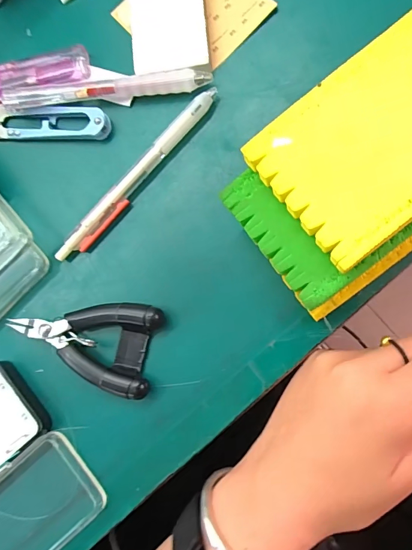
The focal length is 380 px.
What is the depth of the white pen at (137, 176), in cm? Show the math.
Edge pixels: (216, 90), (61, 260)
Real size across the view ≈ 14.5 cm
Apparent size = √((216 − 61)² + (260 − 90)²) = 230 px
Depth = focal length × real size / apparent size = 380 × 14.5 / 230 = 24.0 cm
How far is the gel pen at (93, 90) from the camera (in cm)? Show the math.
Edge pixels: (1, 98), (212, 78)
Real size across the view ≈ 13.4 cm
Apparent size = √((212 − 1)² + (98 − 78)²) = 212 px
Depth = focal length × real size / apparent size = 380 × 13.4 / 212 = 24.0 cm
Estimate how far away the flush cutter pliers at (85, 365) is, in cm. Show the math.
Edge pixels: (7, 320), (146, 355)
Real size across the view ≈ 8.7 cm
Apparent size = √((146 − 7)² + (355 − 320)²) = 143 px
Depth = focal length × real size / apparent size = 380 × 8.7 / 143 = 23.1 cm
